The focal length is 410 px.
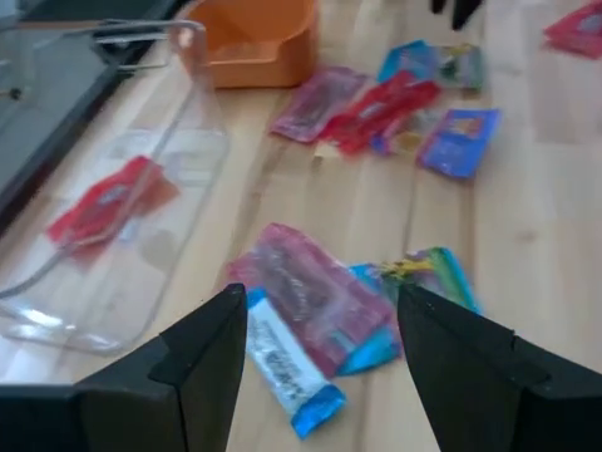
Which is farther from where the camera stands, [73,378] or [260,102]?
[260,102]

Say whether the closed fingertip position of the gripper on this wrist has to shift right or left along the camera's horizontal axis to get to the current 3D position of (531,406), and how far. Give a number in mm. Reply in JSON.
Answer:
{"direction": "right", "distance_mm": 26}

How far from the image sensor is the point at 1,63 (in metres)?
2.684

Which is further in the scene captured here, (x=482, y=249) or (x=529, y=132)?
(x=529, y=132)

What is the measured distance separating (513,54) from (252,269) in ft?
1.064

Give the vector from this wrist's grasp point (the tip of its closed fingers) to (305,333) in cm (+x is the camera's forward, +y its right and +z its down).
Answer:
(14.6, -0.4, 4.7)

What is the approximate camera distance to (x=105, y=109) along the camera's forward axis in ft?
1.529

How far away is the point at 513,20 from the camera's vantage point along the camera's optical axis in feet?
1.401

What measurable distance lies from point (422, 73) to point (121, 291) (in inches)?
13.21

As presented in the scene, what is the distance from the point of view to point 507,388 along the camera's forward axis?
0.204 ft

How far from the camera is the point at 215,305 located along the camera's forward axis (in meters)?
0.088

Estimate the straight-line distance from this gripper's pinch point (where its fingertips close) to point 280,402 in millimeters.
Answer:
144

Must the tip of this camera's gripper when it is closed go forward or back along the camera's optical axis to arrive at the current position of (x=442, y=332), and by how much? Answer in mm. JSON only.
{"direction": "back", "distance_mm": 28}

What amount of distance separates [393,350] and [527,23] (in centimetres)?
37.9

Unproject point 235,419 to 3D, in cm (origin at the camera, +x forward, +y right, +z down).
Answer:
(23.5, -3.9, 11.3)

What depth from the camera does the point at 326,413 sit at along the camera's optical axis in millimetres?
218

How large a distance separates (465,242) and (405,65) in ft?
0.704

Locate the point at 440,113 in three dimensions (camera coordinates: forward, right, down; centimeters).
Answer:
(36.1, 12.2, -9.9)

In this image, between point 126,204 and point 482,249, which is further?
point 126,204

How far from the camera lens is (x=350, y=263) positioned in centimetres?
28.6

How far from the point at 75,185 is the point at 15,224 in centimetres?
6.5

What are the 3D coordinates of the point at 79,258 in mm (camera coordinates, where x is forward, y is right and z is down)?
(332, -185, 27)

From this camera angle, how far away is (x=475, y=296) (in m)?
0.255

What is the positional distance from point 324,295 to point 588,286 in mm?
159

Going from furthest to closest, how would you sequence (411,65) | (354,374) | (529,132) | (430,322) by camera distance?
(411,65), (529,132), (354,374), (430,322)

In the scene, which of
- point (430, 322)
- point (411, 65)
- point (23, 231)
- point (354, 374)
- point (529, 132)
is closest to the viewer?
point (430, 322)

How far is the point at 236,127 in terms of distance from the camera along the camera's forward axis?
0.402 meters
